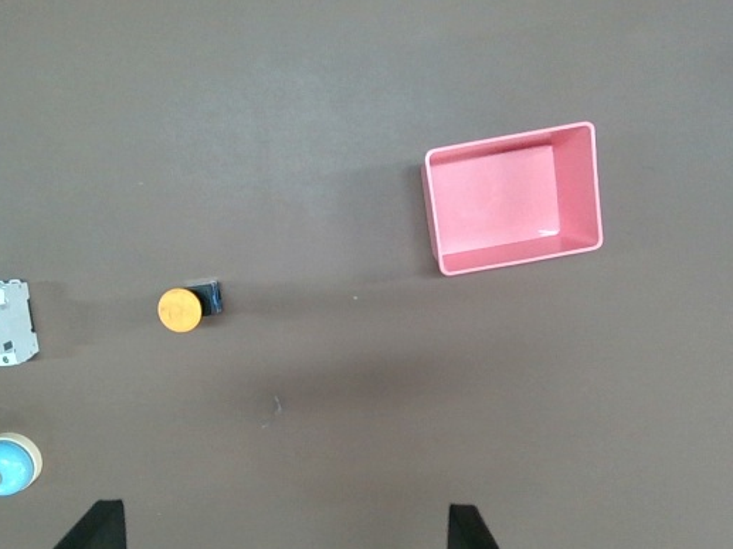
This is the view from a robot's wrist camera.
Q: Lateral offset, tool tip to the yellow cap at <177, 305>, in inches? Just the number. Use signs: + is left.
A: 4.6
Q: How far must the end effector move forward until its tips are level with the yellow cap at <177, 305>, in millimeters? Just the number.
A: 317
